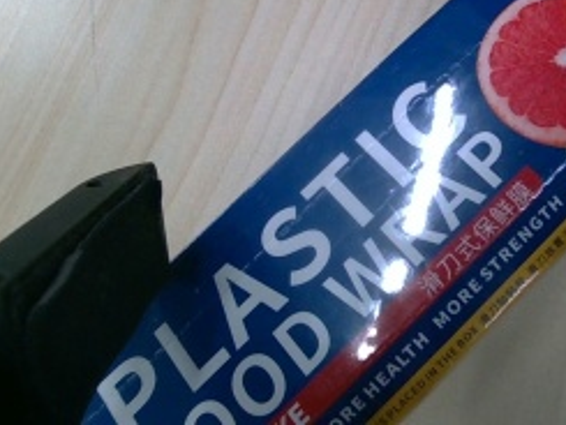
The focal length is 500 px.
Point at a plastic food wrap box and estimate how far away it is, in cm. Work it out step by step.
Pixel: (354, 273)
Endpoints: (381, 64), (564, 247)
Size in the image = sqrt((564 - 381)**2 + (247 - 64)**2) = 259 px
Physical size ~ 4.8 cm
Distance from the camera = focal length * physical size / size in the image = 500 * 4.8 / 259 = 9.3 cm
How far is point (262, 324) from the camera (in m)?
0.089
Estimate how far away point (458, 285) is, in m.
0.087
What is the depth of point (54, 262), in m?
0.061
